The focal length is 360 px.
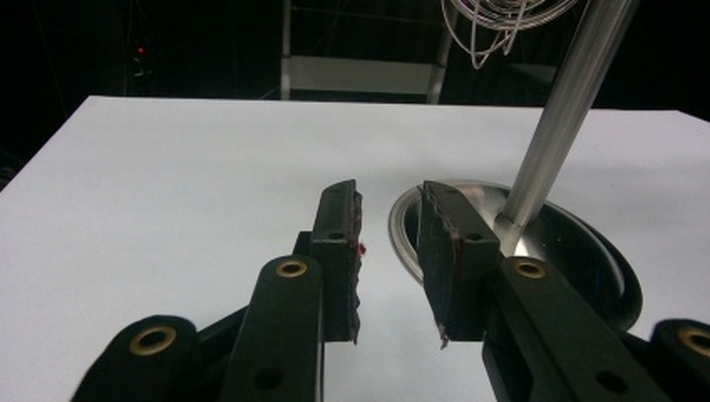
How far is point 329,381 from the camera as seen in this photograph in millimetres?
141

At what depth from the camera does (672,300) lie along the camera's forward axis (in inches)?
7.99

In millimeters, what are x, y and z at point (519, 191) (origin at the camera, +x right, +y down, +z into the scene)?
(92, -5, 203)

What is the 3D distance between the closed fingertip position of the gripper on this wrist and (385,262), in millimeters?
96

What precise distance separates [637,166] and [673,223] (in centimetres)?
11.0

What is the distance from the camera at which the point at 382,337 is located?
16.1 centimetres

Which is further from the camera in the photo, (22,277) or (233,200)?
(233,200)

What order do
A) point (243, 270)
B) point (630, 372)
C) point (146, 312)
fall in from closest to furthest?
point (630, 372), point (146, 312), point (243, 270)

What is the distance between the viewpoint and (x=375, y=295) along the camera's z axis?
181mm

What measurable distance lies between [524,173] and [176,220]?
7.81 inches

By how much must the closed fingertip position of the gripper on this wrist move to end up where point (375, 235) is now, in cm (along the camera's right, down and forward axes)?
(0.3, 1.9, 11.0)

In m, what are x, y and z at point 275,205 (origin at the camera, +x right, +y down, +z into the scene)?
(-0.051, 0.002, 0.235)

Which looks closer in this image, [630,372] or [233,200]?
[630,372]

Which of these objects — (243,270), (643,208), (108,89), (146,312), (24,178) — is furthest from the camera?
(108,89)

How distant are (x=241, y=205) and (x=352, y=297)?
170 millimetres

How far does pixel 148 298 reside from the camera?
0.16 m

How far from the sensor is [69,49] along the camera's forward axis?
1153 mm

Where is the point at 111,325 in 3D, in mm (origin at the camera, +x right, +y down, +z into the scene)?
(-101, 51, 149)

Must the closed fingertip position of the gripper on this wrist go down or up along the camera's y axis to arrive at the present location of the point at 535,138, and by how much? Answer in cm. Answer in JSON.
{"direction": "up", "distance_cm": 3.5}

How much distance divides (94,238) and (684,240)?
37.9 centimetres

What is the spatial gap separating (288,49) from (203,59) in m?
0.43

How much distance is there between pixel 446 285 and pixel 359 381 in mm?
82

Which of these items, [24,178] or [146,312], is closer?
[146,312]

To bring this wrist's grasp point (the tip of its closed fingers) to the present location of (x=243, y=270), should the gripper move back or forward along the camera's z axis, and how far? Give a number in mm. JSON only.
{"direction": "forward", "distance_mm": 72}

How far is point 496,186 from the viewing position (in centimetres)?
27.7

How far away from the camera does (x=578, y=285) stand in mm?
198

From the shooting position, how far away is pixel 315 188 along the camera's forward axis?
0.847 ft
